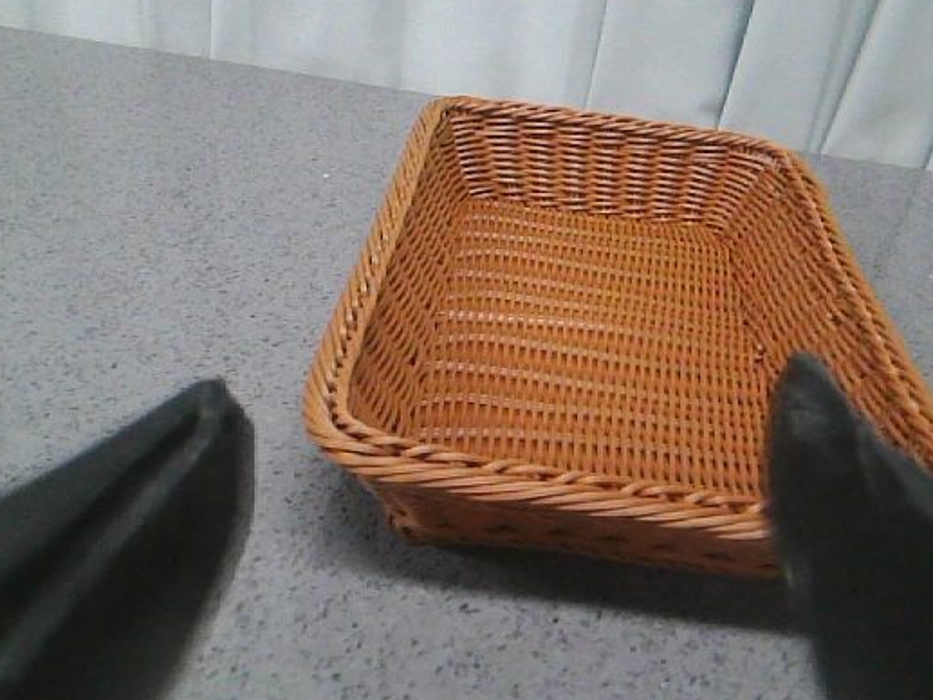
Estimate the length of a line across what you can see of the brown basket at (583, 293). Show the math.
Physical span ≈ 24.3 cm
Opposite edges: (338, 308), (914, 369)
Span in pixels = √((914 - 338)² + (369 - 308)²) = 579 px
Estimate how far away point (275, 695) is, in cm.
28.2
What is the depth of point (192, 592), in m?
0.091
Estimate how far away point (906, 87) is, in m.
0.751
